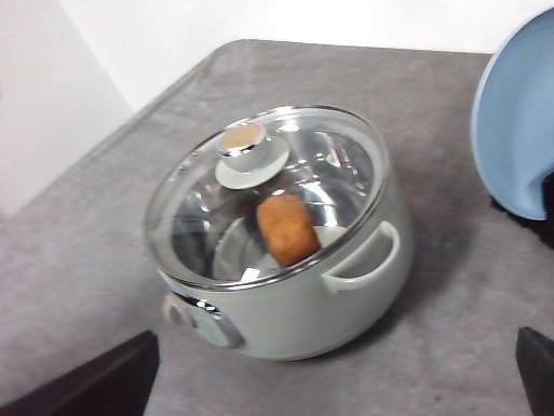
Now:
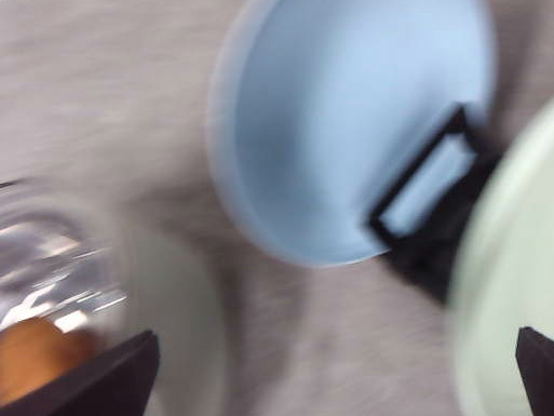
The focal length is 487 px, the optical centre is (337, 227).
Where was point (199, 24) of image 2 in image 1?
[415, 79]
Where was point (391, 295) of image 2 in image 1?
[541, 256]
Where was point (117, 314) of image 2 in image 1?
[389, 174]
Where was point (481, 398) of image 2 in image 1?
out of view
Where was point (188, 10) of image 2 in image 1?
[408, 70]
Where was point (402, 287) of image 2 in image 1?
[551, 253]
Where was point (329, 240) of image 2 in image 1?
[513, 196]
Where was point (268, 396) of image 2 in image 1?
[430, 300]
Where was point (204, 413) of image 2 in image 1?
[403, 273]
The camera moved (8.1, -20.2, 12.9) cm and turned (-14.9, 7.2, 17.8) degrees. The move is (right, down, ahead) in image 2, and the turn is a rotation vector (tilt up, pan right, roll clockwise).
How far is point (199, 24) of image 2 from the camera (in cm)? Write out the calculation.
Same point in image 1: (415, 79)
Lens distortion: small
With the camera's turn undone = (415, 79) rotated by (14.9, -7.2, -17.8) degrees = (284, -81)
Shift in y = -81 - 24 = -105 px
Pixels from centre = -81 - 227 = -308 px
Depth = (focal length * move down - pixels from centre * move ahead) / shift = (487 * (-20.2) - (-308) * 12.9) / (-105) = (-9837.4 - (-3973.2)) / (-105) = -5864.2 / (-105) = 55.8 cm
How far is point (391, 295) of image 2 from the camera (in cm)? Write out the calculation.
Same point in image 1: (541, 256)
Lens distortion: small
With the camera's turn undone = (541, 256) rotated by (14.9, -7.2, -17.8) degrees = (458, 77)
Shift in y = 77 - 295 = -218 px
Pixels from centre = 77 - 227 = -150 px
Depth = (focal length * move down - pixels from centre * move ahead) / shift = (487 * (-20.2) - (-150) * 12.9) / (-218) = (-9837.4 - (-1935)) / (-218) = -7902.4 / (-218) = 36.2 cm
